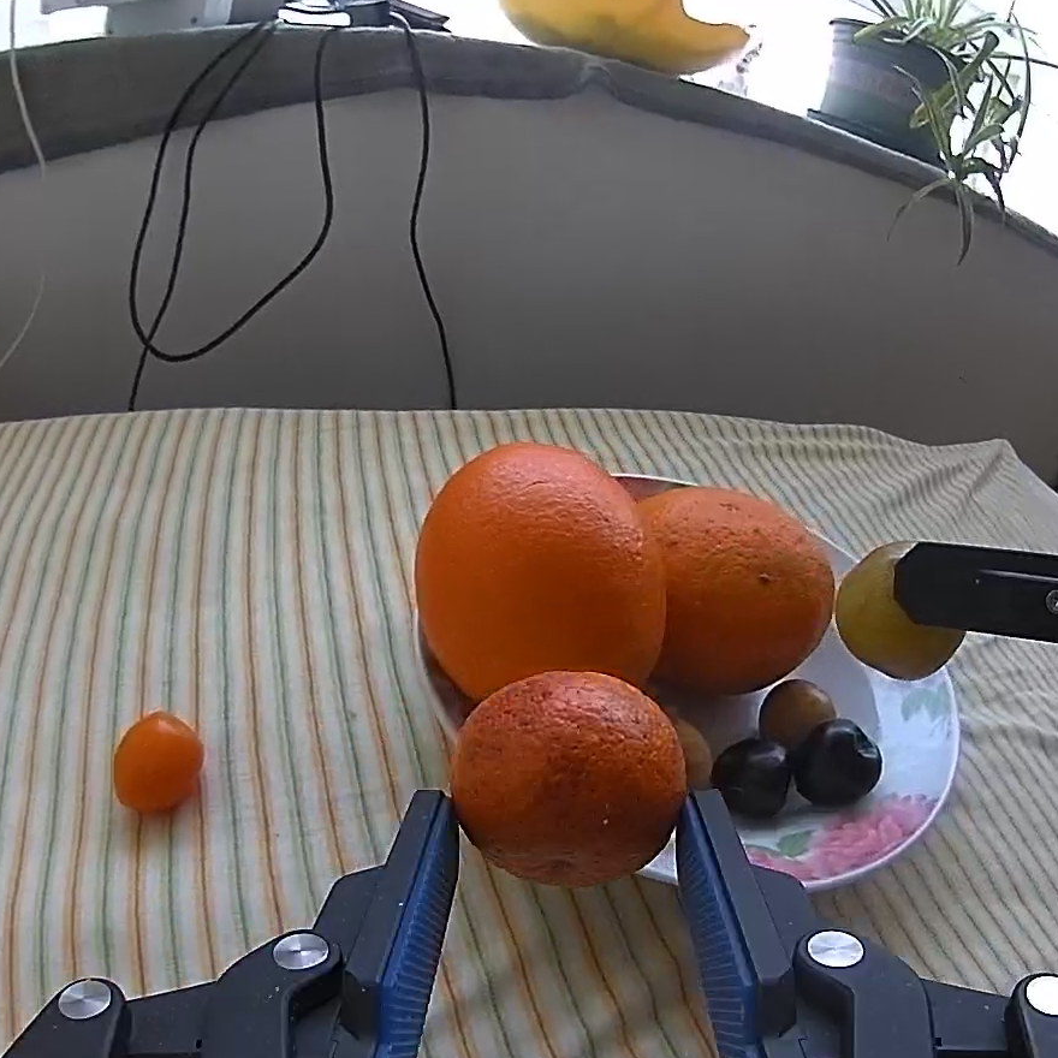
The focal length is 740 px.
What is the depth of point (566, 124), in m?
0.394
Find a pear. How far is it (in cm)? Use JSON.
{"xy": [884, 610], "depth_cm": 16.1}
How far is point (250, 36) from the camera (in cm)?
30.4
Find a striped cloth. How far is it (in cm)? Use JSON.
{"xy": [100, 962], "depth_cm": 14.0}
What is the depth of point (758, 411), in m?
0.599
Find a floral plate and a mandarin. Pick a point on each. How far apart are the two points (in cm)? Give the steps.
Floral plate: pixel (923, 747), depth: about 21.3 cm
Mandarin: pixel (569, 779), depth: about 10.6 cm
Gap in the image plane: about 11.4 cm
Depth gap = 21.3 - 10.6 = 10.7 cm
Total distance = sqrt(gap in the image plane^2 + depth gap^2) = sqrt(11.4^2 + 10.7^2) = 15.6 cm
